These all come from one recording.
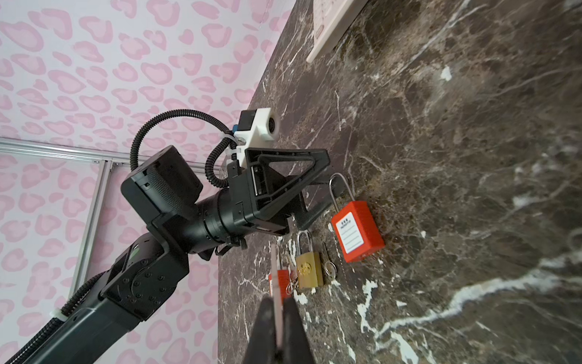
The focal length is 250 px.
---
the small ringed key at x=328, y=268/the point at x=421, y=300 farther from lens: The small ringed key at x=328, y=268.
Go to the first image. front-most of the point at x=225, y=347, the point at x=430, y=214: The point at x=430, y=214.
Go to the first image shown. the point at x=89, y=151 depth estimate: 81.4 cm.
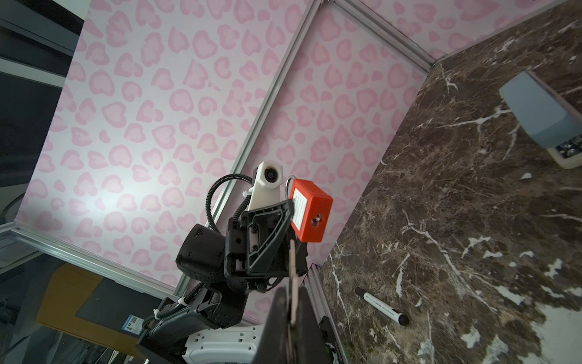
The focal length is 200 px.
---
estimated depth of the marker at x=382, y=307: 37.6 cm.
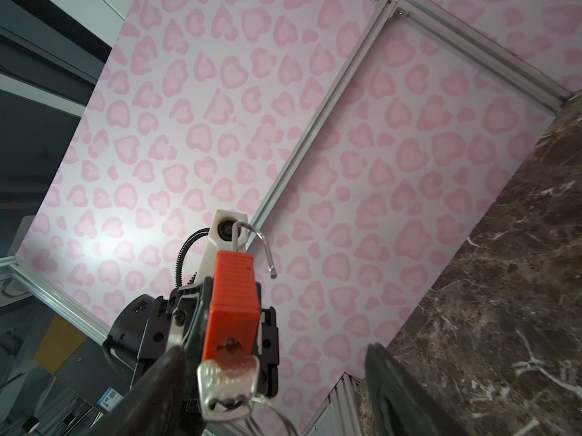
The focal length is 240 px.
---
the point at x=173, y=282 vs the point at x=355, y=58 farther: The point at x=173, y=282.
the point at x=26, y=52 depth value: 170.6 cm.
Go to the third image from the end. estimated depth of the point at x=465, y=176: 18.4 cm.
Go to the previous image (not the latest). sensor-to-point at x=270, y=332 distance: 6.6 cm.
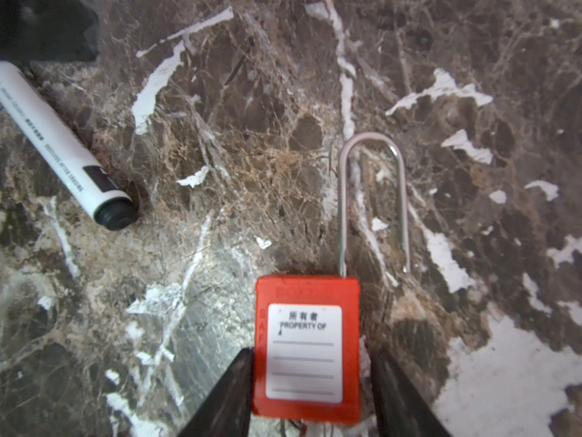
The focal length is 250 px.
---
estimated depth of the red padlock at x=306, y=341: 8.8 cm.
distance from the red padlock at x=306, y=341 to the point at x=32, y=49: 20.7 cm.
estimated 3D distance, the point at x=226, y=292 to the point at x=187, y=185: 5.2 cm.
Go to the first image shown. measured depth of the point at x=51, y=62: 54.4 cm.
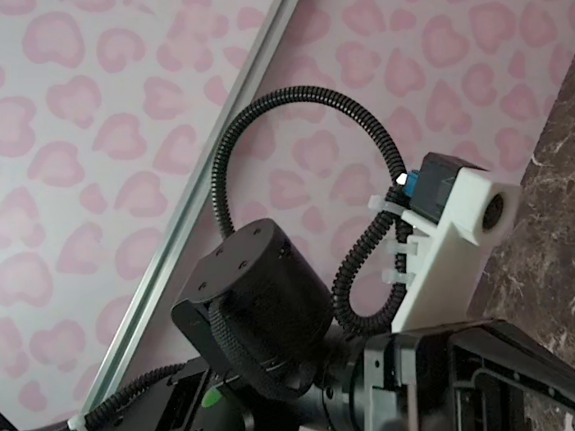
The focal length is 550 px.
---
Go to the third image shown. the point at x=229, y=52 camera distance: 58.8 cm.
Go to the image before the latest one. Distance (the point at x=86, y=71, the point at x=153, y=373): 15.0 cm.
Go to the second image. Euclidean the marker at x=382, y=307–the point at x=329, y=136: 47.6 cm.
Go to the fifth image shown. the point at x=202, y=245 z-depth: 79.6 cm.
